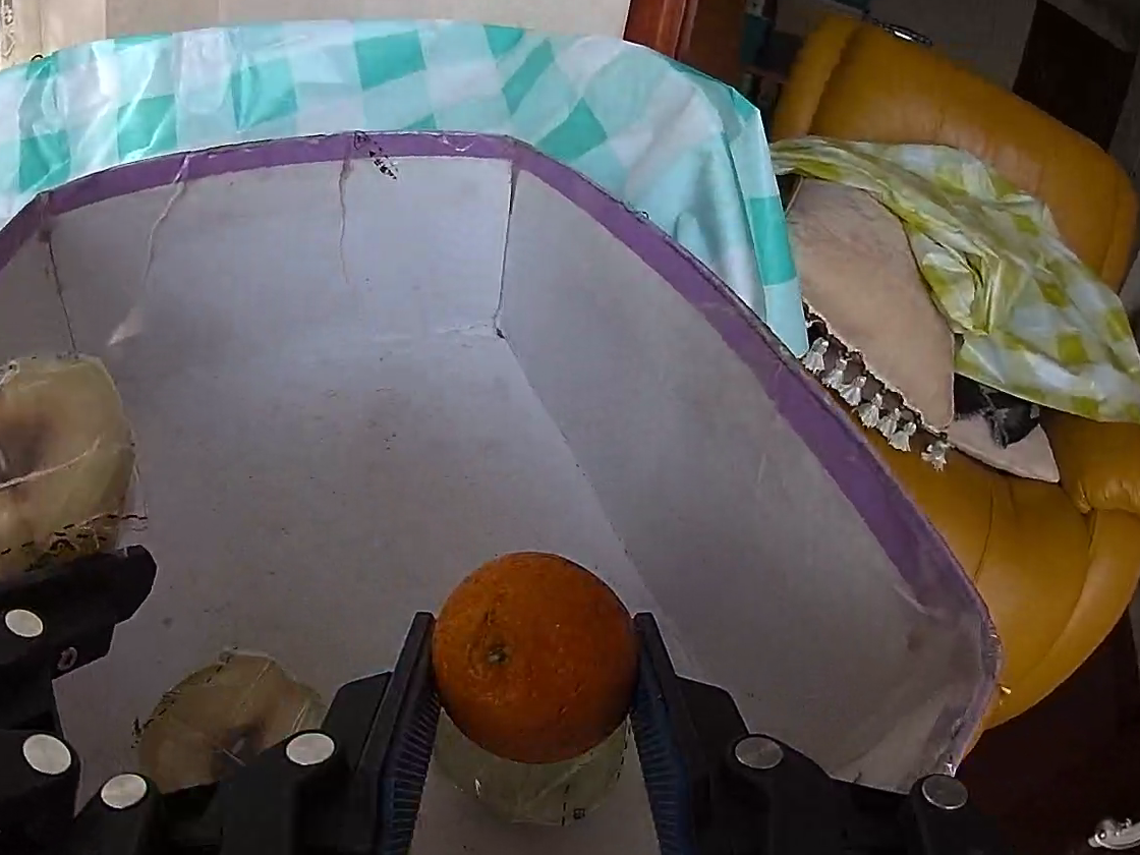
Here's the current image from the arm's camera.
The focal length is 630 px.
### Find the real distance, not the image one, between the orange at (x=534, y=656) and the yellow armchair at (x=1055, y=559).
about 87.5 cm

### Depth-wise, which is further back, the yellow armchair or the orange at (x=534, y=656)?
the yellow armchair

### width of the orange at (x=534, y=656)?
about 3.4 cm

